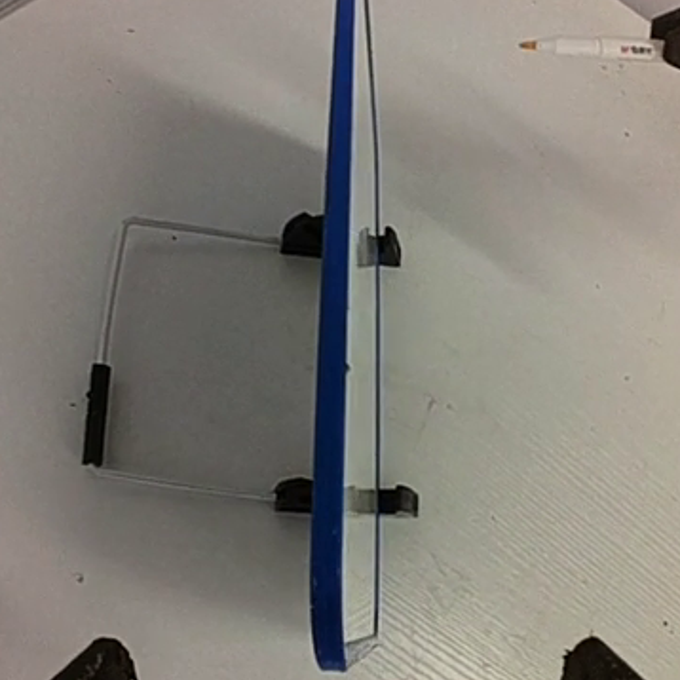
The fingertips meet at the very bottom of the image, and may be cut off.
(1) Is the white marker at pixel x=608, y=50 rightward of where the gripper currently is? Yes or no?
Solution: Yes.
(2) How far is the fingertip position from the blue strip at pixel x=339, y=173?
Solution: approx 0.104 m
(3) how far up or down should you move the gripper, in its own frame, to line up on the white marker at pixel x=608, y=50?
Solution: 0.096 m up.
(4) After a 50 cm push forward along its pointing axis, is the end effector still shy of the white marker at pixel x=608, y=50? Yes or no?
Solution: No.
